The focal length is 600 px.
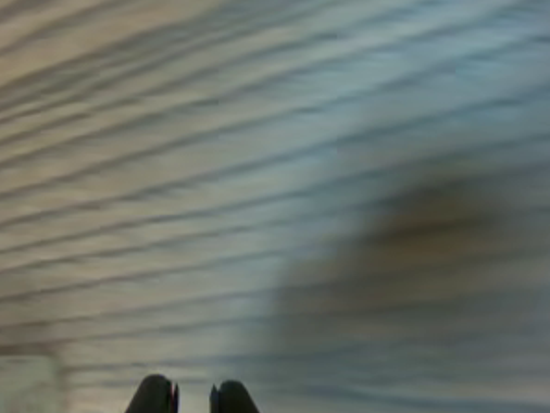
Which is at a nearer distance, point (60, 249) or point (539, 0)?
point (539, 0)

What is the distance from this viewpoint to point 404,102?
0.475ft

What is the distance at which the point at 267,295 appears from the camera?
0.504ft

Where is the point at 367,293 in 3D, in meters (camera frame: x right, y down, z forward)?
(0.022, 0.021, 0.148)

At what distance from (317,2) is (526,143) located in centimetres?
5.9

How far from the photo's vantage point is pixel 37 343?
16.9 centimetres

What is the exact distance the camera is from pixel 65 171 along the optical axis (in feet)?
0.54

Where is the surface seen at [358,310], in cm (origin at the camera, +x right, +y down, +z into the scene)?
(2.0, 2.5, 14.9)

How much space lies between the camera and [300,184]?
0.495ft

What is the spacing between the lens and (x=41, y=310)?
0.17 m

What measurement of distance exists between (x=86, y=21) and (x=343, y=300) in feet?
0.34

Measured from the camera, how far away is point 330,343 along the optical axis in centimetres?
15.1

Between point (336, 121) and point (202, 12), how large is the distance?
1.79 inches

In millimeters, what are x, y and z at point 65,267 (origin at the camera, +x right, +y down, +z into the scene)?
(-60, 17, 166)

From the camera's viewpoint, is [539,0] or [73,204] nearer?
[539,0]

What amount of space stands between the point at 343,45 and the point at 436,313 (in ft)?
0.22

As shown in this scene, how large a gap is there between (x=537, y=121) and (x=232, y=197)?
0.07 m

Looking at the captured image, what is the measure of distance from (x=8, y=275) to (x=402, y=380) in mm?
113

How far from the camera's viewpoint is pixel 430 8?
14.3 centimetres

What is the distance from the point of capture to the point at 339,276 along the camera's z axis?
15.0 centimetres
